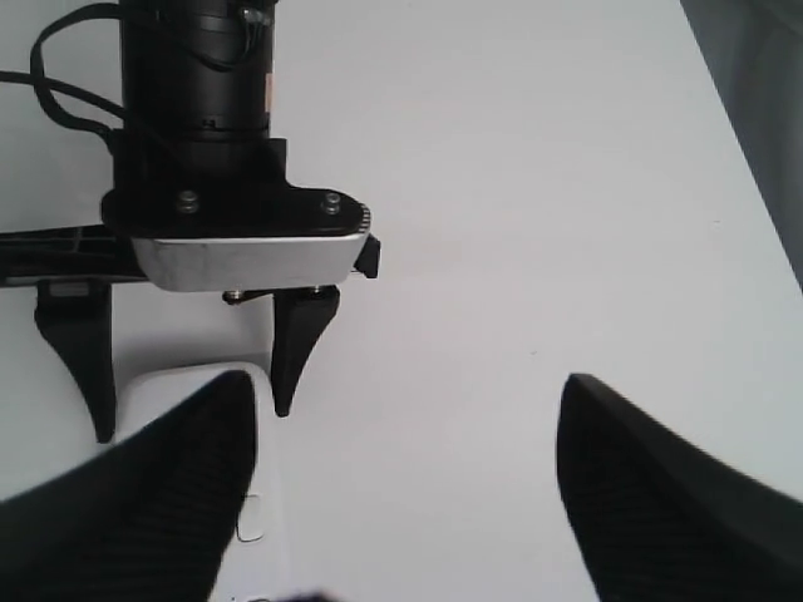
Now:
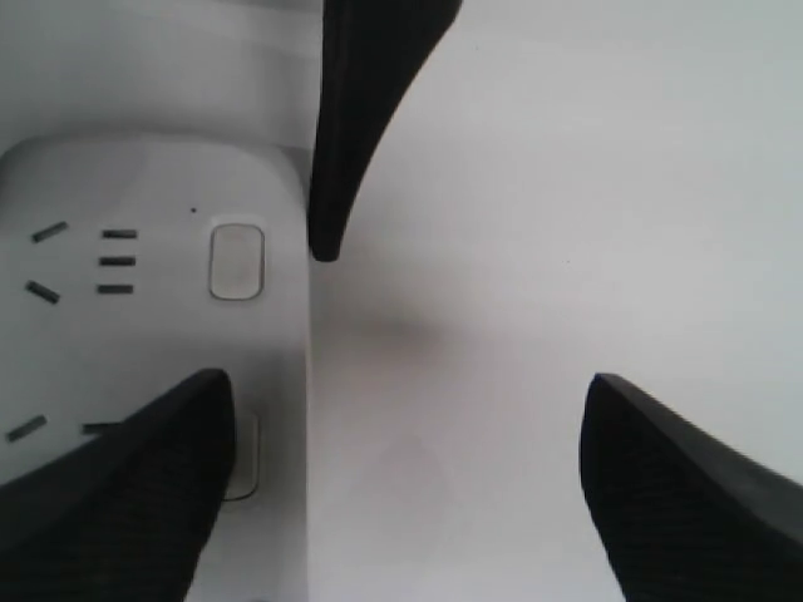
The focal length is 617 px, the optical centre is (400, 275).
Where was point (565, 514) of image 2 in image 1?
[419, 530]
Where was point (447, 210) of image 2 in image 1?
[343, 376]
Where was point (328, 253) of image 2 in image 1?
[285, 412]
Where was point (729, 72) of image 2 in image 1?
[484, 280]
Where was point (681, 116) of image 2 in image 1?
[461, 308]
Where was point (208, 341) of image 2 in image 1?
hidden
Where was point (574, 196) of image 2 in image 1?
[409, 359]
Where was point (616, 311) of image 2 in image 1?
[436, 418]
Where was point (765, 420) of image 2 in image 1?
[517, 465]
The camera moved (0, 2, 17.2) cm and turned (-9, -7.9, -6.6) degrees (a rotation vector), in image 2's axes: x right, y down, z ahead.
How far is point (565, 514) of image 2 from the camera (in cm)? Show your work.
In image 1: (419, 530)
Lens distortion: small
Corrected for the turn = (419, 530) rotated by (9, 7.9, 6.6) degrees = (479, 430)
Shift in x = 479 - 565 = -86 px
Pixels from centre = 479 - 400 = 79 px
Depth = (focal length * move right - pixels from centre * move ahead) / shift = (617 * 0 - 79 * 17.2) / (-86) = (0 - 1358.8) / (-86) = -1358.8 / (-86) = 15.8 cm
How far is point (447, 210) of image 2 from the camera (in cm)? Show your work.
In image 1: (343, 376)
Lens distortion: small
Corrected for the turn = (343, 376) rotated by (9, 7.9, 6.6) degrees = (423, 276)
Shift in y = 276 - 210 = 66 px
Pixels from centre = 276 - 275 = 1 px
Depth = (focal length * move down - pixels from centre * move ahead) / shift = (617 * 2 - 1 * 17.2) / 66 = (1234 - 17.2) / 66 = 1216.8 / 66 = 18.4 cm
